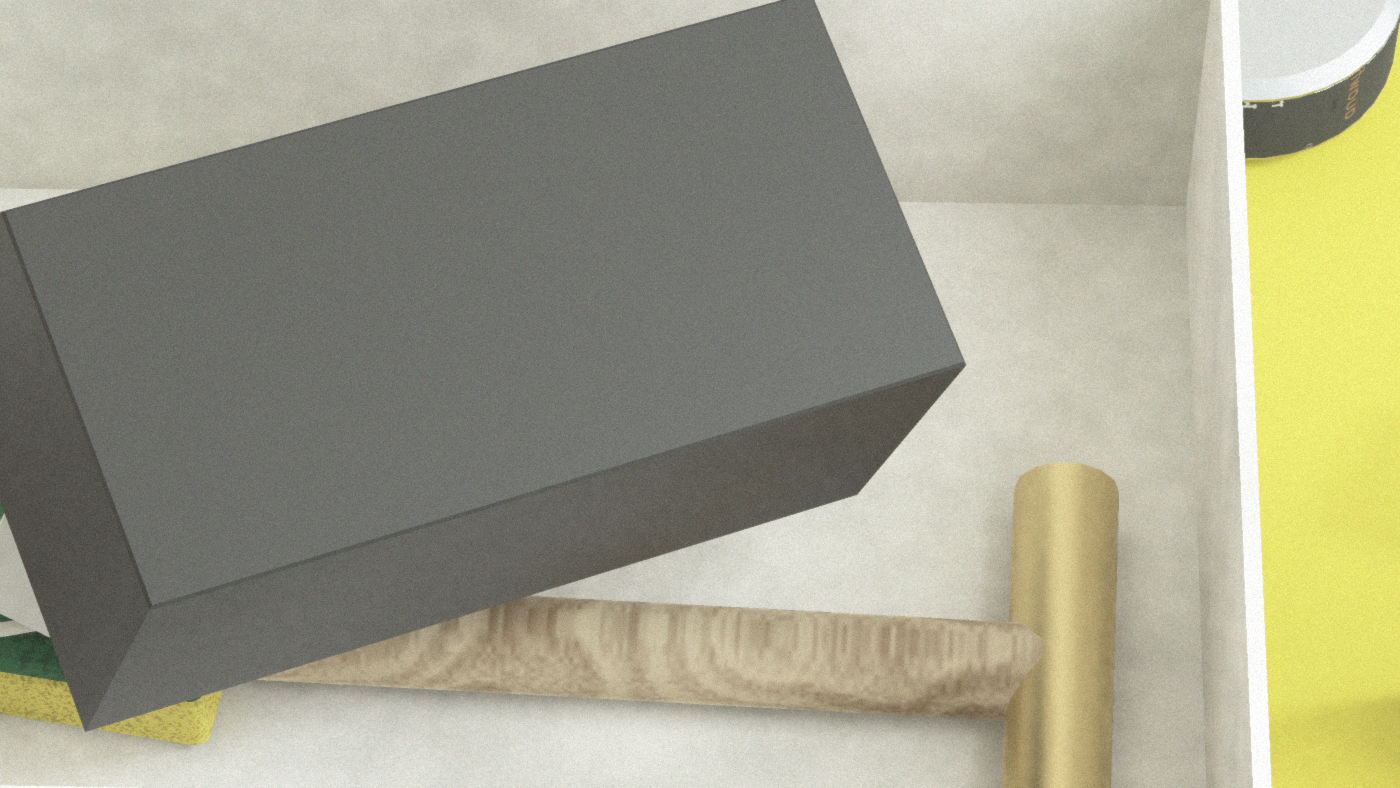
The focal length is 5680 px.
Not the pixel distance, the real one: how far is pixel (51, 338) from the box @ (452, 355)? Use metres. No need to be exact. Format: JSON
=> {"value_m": 0.1}
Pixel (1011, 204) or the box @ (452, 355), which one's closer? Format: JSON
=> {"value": "box @ (452, 355)"}
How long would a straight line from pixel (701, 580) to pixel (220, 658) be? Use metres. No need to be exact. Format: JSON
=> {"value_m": 0.2}
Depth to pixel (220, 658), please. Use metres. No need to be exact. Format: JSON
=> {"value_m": 1.3}
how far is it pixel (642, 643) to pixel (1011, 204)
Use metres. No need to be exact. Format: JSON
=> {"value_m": 0.2}
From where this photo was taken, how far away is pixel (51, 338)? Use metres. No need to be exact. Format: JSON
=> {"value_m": 1.3}
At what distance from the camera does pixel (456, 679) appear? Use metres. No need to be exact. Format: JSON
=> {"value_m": 1.4}
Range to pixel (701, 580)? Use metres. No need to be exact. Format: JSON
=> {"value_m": 1.5}
